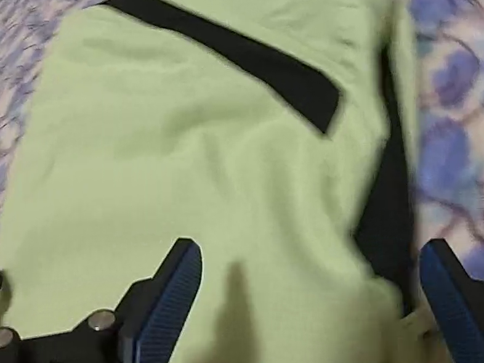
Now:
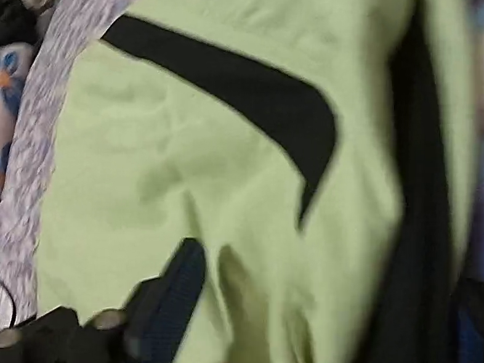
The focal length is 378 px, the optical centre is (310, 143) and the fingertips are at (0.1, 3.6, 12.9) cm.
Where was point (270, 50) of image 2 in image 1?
[285, 43]
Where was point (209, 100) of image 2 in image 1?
[230, 68]
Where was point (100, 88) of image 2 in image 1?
[112, 45]
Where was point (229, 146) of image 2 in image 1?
[248, 100]
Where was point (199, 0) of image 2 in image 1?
out of view
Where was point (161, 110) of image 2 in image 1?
[183, 69]
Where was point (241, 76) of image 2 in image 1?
[260, 55]
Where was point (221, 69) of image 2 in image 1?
[244, 48]
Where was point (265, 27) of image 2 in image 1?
[285, 27]
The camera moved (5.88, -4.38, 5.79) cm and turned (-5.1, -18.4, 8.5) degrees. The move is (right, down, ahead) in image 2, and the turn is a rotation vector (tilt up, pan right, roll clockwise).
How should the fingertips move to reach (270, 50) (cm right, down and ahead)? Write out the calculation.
In image 1: (285, 43)
Lens distortion: small
Without the rotation = (285, 43) rotated by (5.1, 18.4, -8.5) degrees = (391, -1)
Disparity in x = 391 - 270 = 121 px
Pixels from centre = 391 - 310 = 81 px
Depth = (focal length * move right - pixels from centre * move ahead) / disparity = (378 * 5.88 - 81 * 5.79) / 121 = (2222.64 - 468.99) / 121 = 1753.65 / 121 = 14.5 cm
Right of the camera = (x - centre x) * depth / focal length = (270 - 310) * 14.5 / 378 = -1.5 cm
Down from the camera = (y - centre y) * depth / focal length = (50 - 143) * 14.5 / 378 = -3.6 cm
Offset = (right, down, depth) - fingertips = (-1.5, -3.6, 14.5) - (0.1, 3.6, 12.9) = (-1.6, -7.2, 1.6) cm
If I closed now, would that point be between the fingertips? no
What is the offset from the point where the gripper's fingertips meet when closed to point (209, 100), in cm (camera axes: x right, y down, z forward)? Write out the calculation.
In image 1: (230, 68)
Lens distortion: small
Without the rotation = (230, 68) rotated by (5.1, 18.4, -8.5) degrees = (339, 38)
Disparity in x = 339 - 209 = 130 px
Pixels from centre = 339 - 310 = 29 px
Depth = (focal length * move right - pixels from centre * move ahead) / disparity = (378 * 5.88 - 29 * 5.79) / 130 = (2222.64 - 167.91) / 130 = 2054.73 / 130 = 15.8 cm
Right of the camera ~ -4.4 cm
Down from the camera ~ -1.8 cm
Offset = (right, down, depth) - fingertips = (-4.4, -1.8, 15.8) - (0.1, 3.6, 12.9) = (-4.5, -5.4, 2.9) cm
If I closed now, would that point be between the fingertips? no
